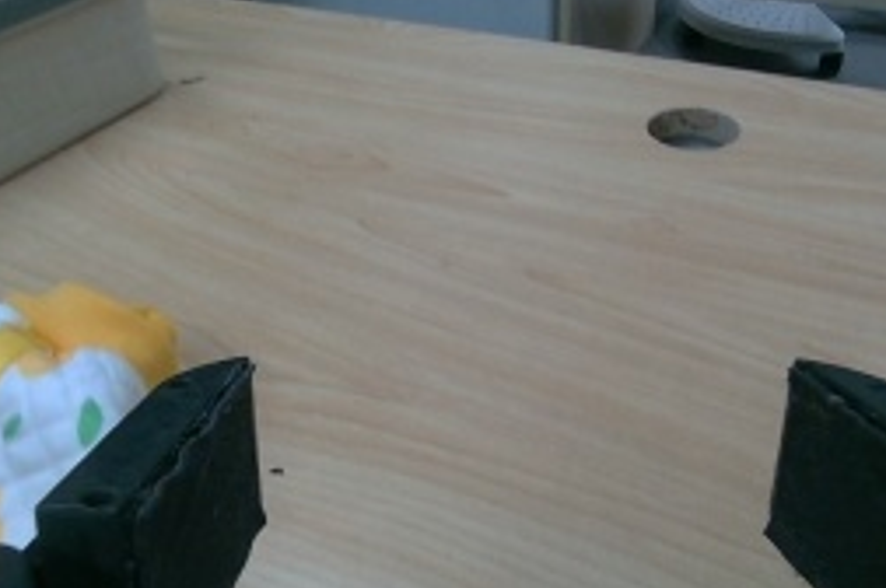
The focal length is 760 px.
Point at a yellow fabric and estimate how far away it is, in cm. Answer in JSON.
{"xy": [78, 316], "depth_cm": 24.3}
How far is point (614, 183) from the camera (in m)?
0.379
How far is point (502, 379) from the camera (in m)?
0.285
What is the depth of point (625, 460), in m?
0.253
